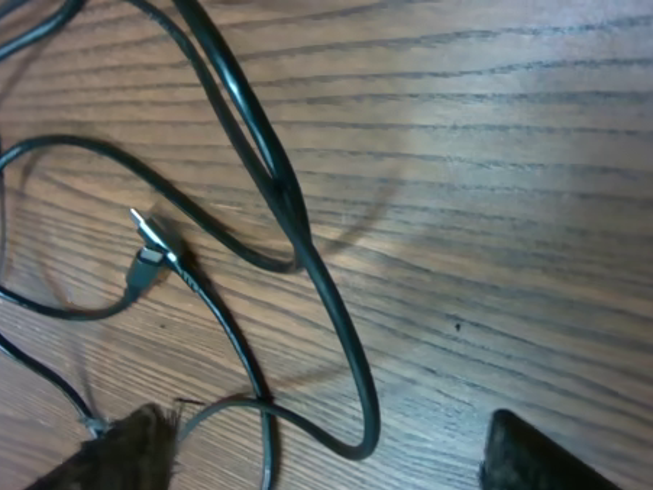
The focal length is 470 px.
What's the distance from the claw tips to the silver-tipped plug located at [149, 251] in m?
Answer: 0.134
